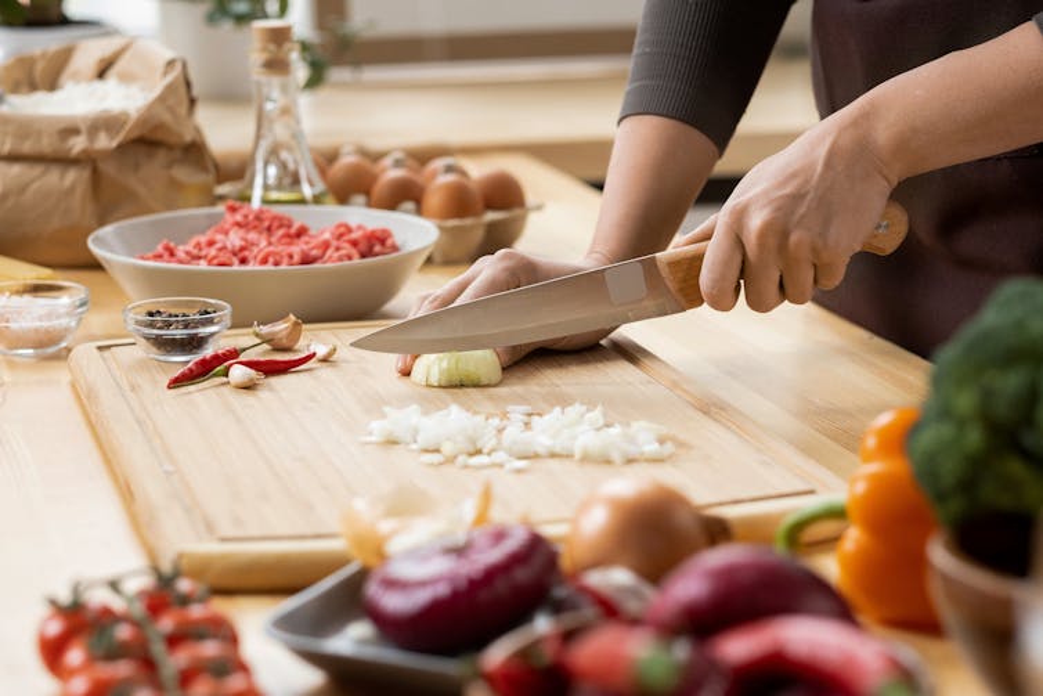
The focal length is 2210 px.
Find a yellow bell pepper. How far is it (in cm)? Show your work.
Position in the image: (880, 530)
Edges: (877, 417), (888, 624)
Apparent size = sqrt((888 - 877)**2 + (624 - 417)**2) = 207 px
Actual size ~ 9.3 cm
Depth = focal length * actual size / apparent size = 2210 * 9.3 / 207 = 99.3 cm
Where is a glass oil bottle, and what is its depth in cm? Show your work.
Position in the image: (278, 125)
Edges: (269, 20), (285, 202)
Apparent size = sqrt((285 - 269)**2 + (202 - 20)**2) = 183 px
Actual size ~ 14.5 cm
Depth = focal length * actual size / apparent size = 2210 * 14.5 / 183 = 175.1 cm
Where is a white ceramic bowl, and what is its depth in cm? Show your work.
Position in the image: (267, 280)
Edges: (98, 260), (419, 266)
Apparent size = sqrt((419 - 98)**2 + (266 - 260)**2) = 321 px
Actual size ~ 21.8 cm
Depth = focal length * actual size / apparent size = 2210 * 21.8 / 321 = 150.1 cm
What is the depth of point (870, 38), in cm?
150.1
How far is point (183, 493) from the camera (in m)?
1.149
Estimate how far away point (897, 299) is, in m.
1.543
